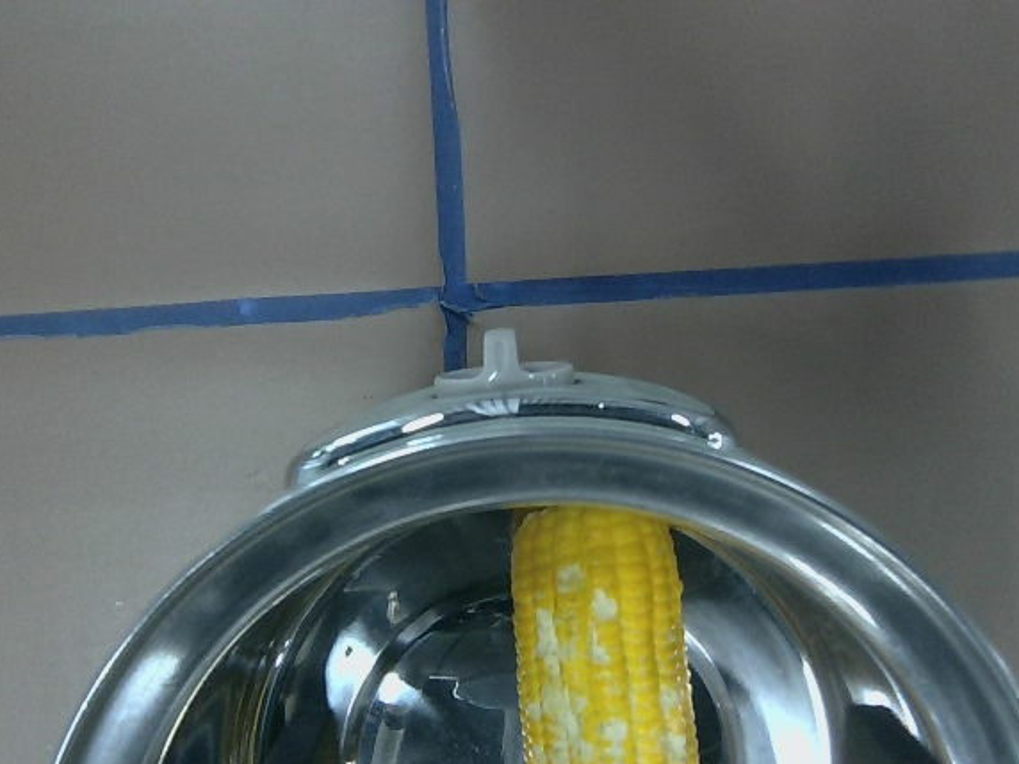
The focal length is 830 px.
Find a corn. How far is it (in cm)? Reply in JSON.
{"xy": [595, 586], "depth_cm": 21.5}
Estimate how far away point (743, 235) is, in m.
0.310
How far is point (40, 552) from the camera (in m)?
0.319
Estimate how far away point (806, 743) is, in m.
0.258
